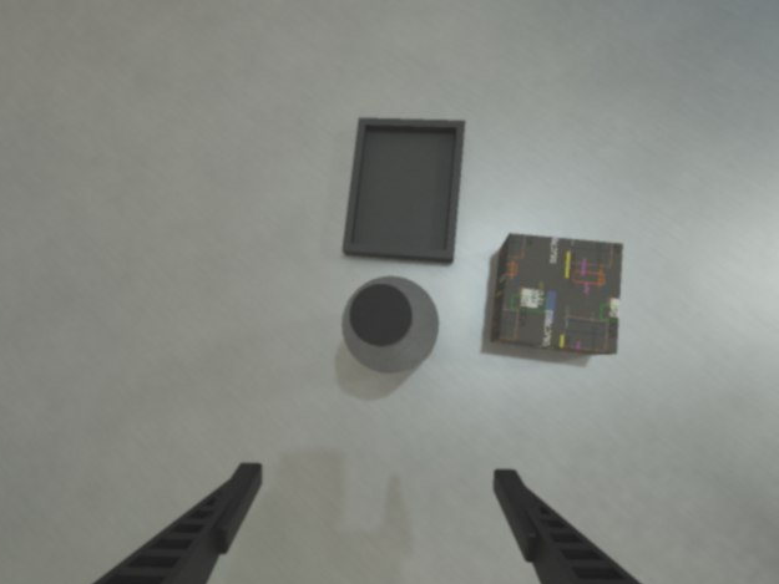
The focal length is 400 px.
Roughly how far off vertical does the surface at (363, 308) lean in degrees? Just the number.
90
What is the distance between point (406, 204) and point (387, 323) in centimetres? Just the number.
18.9
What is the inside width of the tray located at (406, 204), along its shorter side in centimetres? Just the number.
8.1
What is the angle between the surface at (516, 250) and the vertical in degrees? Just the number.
90
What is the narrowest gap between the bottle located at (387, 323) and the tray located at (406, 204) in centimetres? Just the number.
3.7
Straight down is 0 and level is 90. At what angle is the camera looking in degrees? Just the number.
11
